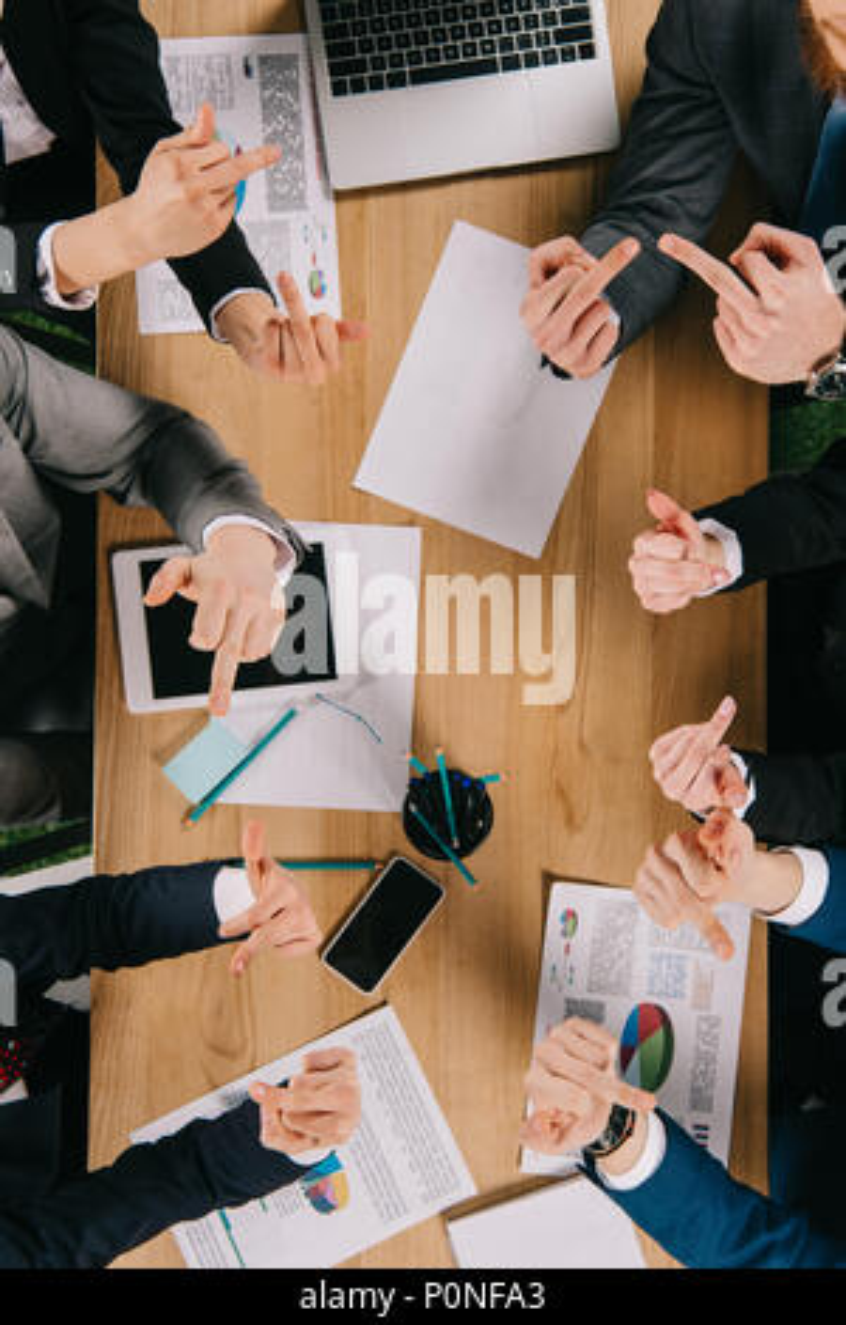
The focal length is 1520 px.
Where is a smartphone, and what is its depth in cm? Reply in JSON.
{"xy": [382, 926], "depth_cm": 155.2}
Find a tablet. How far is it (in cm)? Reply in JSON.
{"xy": [193, 666], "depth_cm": 155.9}
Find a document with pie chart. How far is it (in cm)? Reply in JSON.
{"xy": [647, 1002], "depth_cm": 156.8}
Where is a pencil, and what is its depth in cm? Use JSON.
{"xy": [238, 771], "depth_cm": 155.6}
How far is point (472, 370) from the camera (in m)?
1.558
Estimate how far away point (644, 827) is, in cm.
156.6
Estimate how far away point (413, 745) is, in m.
1.570
